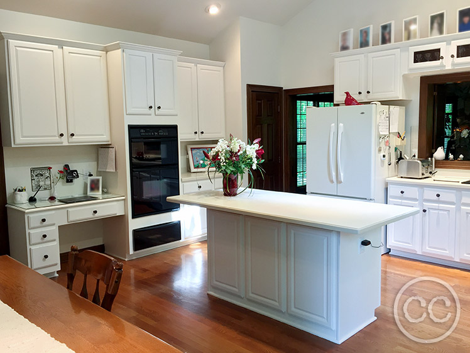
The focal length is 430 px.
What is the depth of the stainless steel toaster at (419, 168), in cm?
474.2
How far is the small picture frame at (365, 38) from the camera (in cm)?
512.9
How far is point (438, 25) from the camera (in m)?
4.500
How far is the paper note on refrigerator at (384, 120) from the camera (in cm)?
463.7
